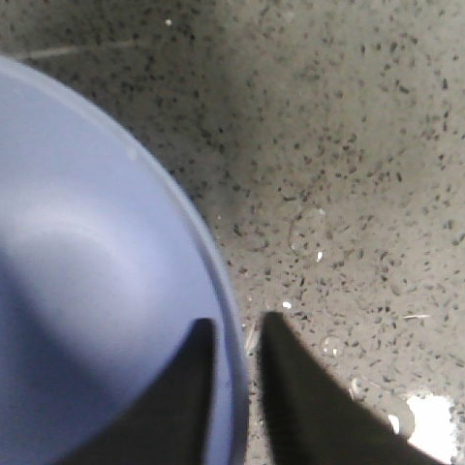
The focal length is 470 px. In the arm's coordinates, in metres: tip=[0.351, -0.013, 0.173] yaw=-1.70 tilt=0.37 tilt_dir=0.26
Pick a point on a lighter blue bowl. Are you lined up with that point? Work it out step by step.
Lighter blue bowl: pixel (44, 272)
Spot straight below the gripper: (242, 351)
Error right in the picture ≈ -0.077 m
Error up in the picture ≈ 0.015 m
Picture right, in the arm's axes = (cos(yaw), sin(yaw)) = (cos(-1.70), sin(-1.70)) = (-0.129, -0.992)
Picture up, in the arm's axes = (-sin(yaw), cos(yaw)) = (0.992, -0.129)
Move = error right · picture right + error up · picture up = -0.077 · (-0.129, -0.992) + 0.015 · (0.992, -0.129) = (0.025, 0.074) m
New position = tip + move = (0.351, -0.013) + (0.025, 0.074) = (0.376, 0.061) m
Distance to move = √(0.025² + 0.074²) = 0.078 m
Lined up (within 0.02 m)? 0.078 ≥ 0.02, so no
